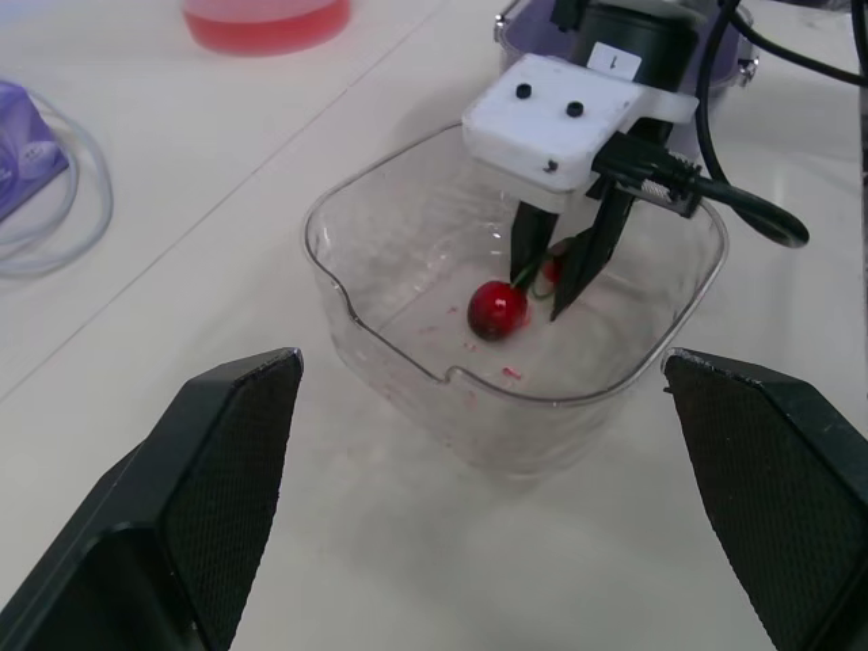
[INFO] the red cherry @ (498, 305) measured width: 3.0 cm
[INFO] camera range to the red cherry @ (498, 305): 27.4 cm
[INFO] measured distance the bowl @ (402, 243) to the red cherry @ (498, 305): 7.6 cm
